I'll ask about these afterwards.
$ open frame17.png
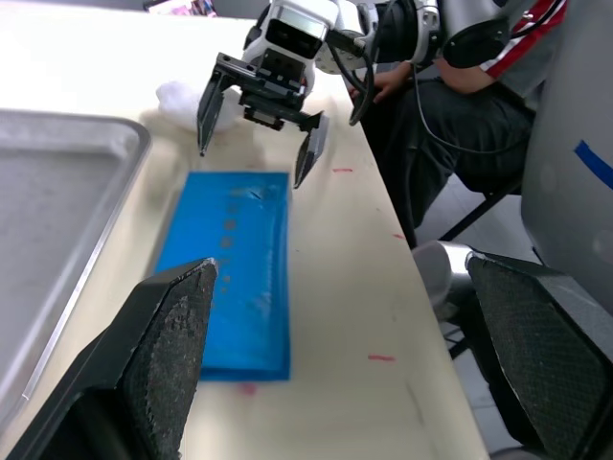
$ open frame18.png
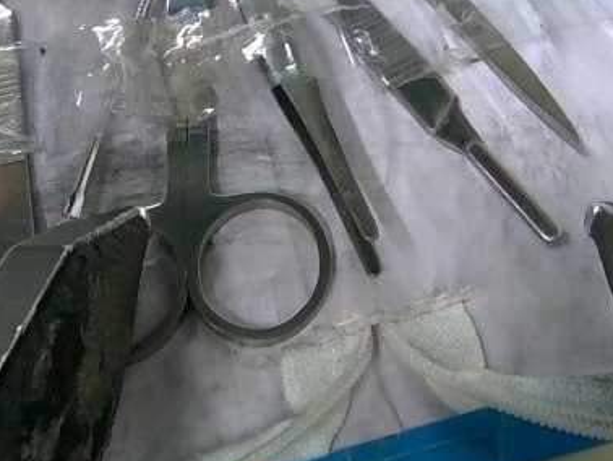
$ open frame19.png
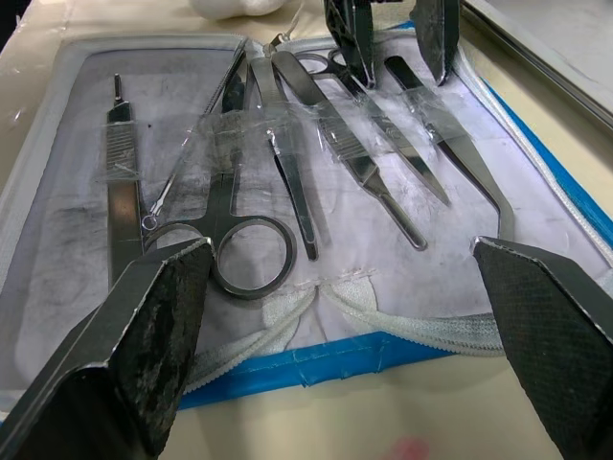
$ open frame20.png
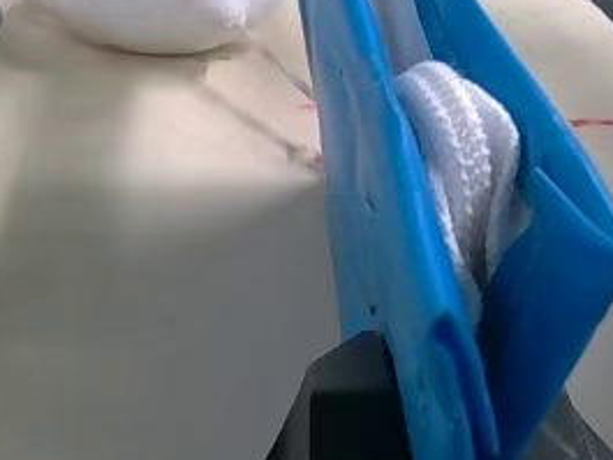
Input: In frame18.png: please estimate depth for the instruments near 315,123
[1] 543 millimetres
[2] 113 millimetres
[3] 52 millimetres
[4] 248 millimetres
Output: [2]
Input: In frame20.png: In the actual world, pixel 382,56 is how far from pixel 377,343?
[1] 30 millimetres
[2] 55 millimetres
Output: [1]
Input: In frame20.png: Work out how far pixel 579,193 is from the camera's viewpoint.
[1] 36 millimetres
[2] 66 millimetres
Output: [2]
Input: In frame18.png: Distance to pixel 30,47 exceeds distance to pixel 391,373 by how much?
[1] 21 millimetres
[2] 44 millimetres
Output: [2]
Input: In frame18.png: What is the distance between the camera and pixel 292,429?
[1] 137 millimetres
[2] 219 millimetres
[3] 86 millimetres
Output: [3]
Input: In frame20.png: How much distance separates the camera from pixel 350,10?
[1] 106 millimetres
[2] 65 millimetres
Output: [1]
